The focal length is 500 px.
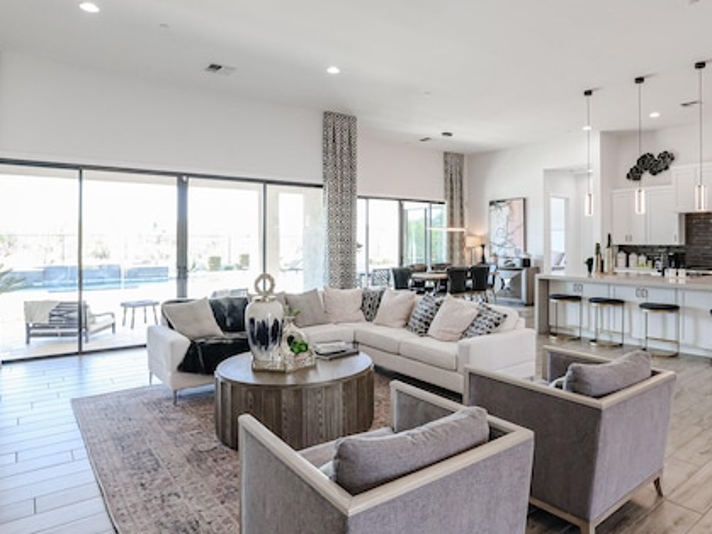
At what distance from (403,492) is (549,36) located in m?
4.65

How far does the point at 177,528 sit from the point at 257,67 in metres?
4.89

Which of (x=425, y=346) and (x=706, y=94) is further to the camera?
(x=706, y=94)

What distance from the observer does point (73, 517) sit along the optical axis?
2739 millimetres

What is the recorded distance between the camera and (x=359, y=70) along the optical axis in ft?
19.2

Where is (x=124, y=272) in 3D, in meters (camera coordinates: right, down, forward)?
(-2.94, 0.06, 6.76)

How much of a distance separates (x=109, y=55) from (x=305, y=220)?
11.2 ft

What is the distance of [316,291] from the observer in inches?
233

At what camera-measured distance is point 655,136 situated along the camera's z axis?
840cm

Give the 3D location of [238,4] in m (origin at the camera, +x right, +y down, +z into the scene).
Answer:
(-0.98, -2.25, 4.28)

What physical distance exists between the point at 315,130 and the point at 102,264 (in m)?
3.52

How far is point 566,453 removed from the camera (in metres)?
2.23

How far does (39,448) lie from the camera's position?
143 inches

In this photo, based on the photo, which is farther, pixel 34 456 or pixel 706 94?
pixel 706 94

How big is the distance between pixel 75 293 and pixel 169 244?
4.00 feet

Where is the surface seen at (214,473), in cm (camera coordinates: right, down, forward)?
(-82, 123, 312)

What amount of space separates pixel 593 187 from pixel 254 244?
241 inches

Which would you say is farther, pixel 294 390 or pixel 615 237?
pixel 615 237

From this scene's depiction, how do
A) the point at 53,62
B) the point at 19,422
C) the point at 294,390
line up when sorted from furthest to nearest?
the point at 53,62 → the point at 19,422 → the point at 294,390

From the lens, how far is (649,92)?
625 centimetres

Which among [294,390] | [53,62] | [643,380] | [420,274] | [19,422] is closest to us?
[643,380]

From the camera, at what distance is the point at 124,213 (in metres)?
6.70

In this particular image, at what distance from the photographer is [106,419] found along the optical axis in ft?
13.6
